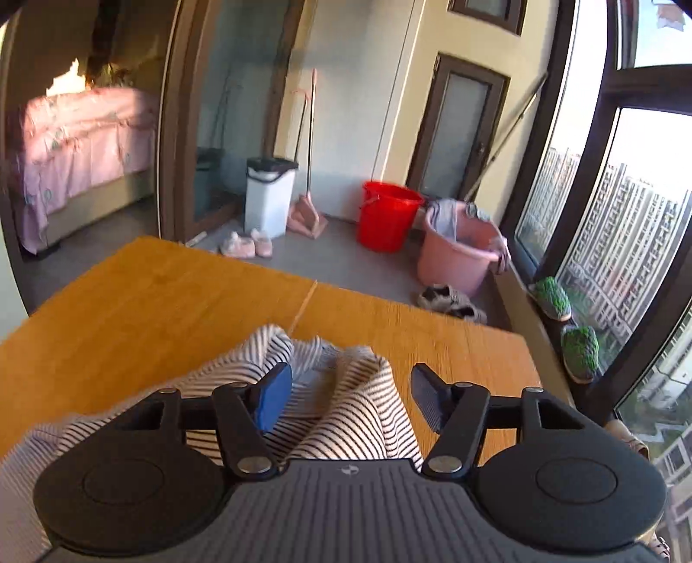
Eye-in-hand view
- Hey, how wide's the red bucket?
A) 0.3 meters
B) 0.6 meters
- A)
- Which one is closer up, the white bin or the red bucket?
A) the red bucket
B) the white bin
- B)
